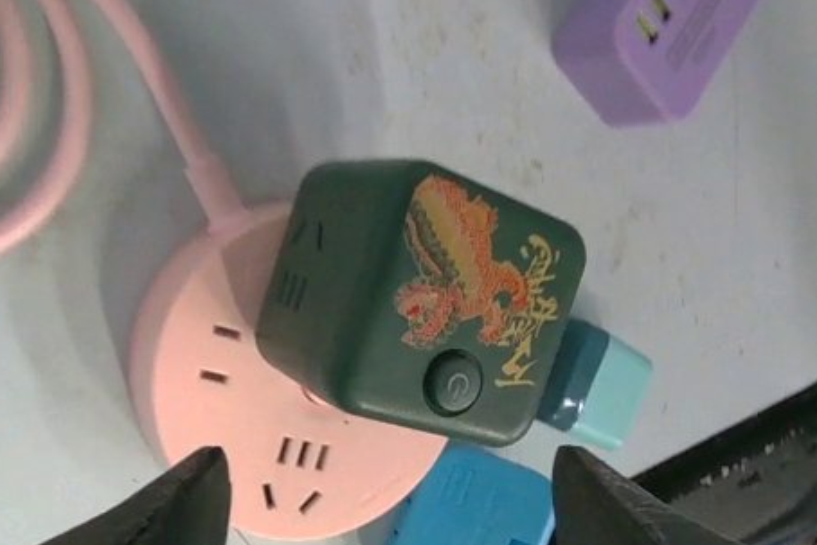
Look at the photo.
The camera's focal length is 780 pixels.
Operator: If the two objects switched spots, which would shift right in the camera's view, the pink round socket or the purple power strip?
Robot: the pink round socket
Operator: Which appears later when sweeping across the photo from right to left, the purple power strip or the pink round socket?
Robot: the pink round socket
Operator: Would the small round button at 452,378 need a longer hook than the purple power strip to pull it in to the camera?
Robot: no
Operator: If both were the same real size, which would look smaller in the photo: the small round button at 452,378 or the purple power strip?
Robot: the purple power strip
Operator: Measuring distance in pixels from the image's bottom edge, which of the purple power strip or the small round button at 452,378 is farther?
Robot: the purple power strip
